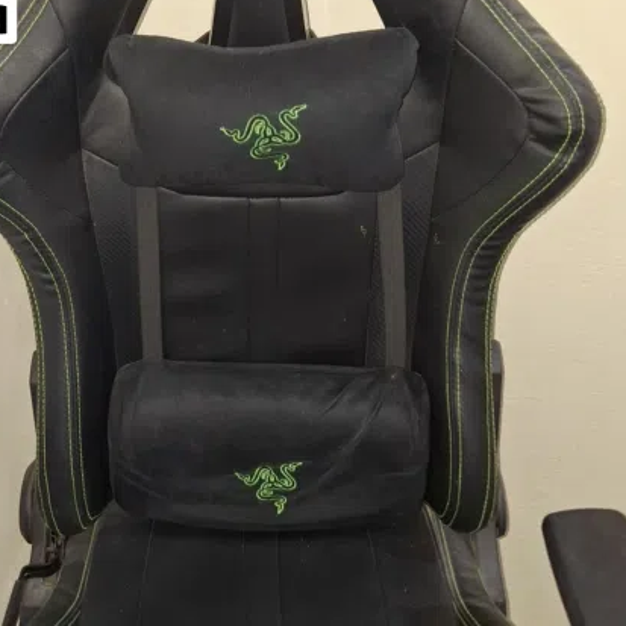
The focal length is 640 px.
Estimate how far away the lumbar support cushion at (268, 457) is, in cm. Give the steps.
Edge pixels: (108, 443), (428, 451)
Actual size: about 34.3 cm
Size in pixels = sqrt((428 - 108)^2 + (451 - 443)^2) = 320 px
Depth = focal length * actual size / size in pixels = 640 * 34.3 / 320 = 68.6 cm
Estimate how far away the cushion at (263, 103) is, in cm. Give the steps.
Edge pixels: (107, 74), (417, 66)
Actual size: about 28.6 cm
Size in pixels = sqrt((417 - 107)^2 + (74 - 66)^2) = 310 px
Depth = focal length * actual size / size in pixels = 640 * 28.6 / 310 = 59.0 cm
